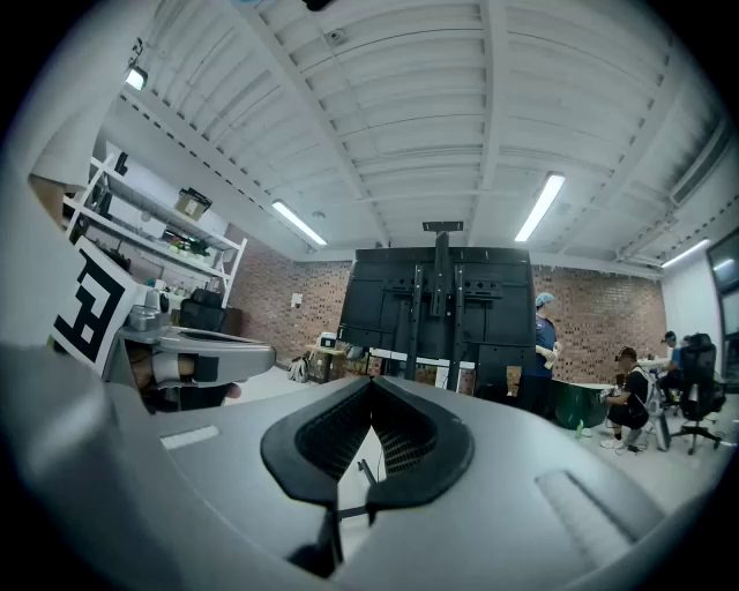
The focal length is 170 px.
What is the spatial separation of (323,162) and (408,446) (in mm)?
2416

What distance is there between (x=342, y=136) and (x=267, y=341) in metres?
4.075

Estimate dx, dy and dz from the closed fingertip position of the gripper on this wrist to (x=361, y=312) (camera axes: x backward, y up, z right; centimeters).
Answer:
(-101.1, -7.4, -5.4)

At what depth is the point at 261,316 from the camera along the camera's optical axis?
387.3 cm

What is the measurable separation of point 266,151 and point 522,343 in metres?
2.987

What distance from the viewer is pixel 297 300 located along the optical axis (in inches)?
143.08

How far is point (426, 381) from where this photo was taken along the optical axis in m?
2.390

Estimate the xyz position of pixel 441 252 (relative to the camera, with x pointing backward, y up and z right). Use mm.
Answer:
(-939, 230, 399)

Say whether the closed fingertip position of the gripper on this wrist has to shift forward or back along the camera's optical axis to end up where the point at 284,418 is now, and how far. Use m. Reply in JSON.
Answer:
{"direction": "back", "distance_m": 0.049}

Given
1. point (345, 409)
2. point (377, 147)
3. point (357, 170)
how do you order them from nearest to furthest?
point (345, 409) → point (377, 147) → point (357, 170)

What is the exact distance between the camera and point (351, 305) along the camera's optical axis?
1166mm

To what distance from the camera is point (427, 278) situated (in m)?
0.931

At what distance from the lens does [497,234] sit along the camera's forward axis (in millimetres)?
2315

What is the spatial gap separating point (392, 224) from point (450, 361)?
257.7 centimetres

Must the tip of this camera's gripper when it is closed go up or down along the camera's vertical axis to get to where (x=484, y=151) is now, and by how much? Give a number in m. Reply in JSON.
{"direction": "up", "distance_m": 1.410}

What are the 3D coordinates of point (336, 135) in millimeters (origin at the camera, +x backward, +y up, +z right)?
(-1394, 1591, -353)

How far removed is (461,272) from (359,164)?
1.782m

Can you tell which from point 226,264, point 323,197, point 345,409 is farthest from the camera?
point 226,264

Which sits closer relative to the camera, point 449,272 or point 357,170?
point 449,272

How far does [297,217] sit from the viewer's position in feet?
7.401

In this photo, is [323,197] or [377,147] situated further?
[323,197]

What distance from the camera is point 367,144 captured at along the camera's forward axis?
4.921ft

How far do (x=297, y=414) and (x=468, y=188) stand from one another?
249.6cm

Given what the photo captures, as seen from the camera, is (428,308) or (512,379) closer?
(428,308)

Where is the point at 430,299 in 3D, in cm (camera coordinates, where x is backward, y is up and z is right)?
(-93.7, -3.8, 32.5)

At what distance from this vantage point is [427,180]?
1.836 metres

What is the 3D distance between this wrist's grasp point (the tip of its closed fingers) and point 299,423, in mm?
55
